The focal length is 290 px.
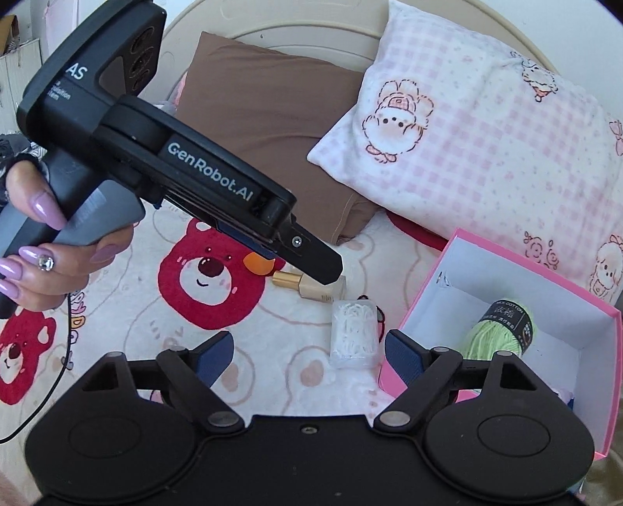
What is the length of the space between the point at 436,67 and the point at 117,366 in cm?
51.7

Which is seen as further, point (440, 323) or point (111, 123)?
point (440, 323)

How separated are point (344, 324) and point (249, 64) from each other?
0.600m

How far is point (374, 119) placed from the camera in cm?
40.5

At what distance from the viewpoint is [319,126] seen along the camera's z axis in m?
0.490

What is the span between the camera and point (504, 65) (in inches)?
11.94

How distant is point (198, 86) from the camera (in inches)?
23.60

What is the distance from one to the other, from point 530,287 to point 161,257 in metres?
0.621

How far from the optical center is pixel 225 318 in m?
0.415

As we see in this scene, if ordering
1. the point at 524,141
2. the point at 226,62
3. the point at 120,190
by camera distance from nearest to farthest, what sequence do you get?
the point at 120,190 → the point at 524,141 → the point at 226,62

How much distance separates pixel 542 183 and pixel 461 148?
153 mm

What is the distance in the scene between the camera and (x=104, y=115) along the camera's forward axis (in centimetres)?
7.7

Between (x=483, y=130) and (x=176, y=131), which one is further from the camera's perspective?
(x=483, y=130)

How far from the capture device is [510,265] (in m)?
0.315

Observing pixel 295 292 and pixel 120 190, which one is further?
pixel 295 292

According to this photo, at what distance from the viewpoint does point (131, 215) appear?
0.402ft

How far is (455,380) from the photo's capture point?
3.13 inches

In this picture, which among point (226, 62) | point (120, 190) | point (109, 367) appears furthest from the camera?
point (226, 62)

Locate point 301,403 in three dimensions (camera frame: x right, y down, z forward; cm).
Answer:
(-0.8, 15.9, 32.0)

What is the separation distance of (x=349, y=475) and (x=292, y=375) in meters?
0.321

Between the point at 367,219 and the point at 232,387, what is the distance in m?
0.358

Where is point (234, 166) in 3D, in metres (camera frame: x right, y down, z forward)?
(-0.026, -0.036, 0.095)

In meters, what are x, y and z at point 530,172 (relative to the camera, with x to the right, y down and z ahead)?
(0.357, -0.157, 0.346)
